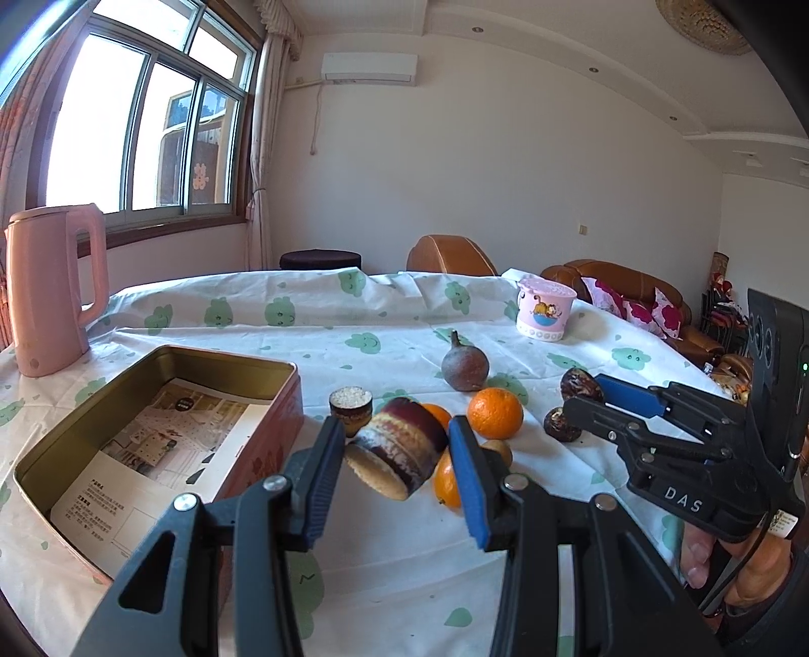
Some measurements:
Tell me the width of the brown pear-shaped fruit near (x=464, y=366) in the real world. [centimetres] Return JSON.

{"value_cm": 4.6}

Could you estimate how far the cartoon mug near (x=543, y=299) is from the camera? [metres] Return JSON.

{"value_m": 0.436}

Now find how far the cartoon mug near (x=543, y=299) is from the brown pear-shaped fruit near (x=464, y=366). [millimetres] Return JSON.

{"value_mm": 239}

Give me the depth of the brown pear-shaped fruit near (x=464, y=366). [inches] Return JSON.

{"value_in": 11.3}

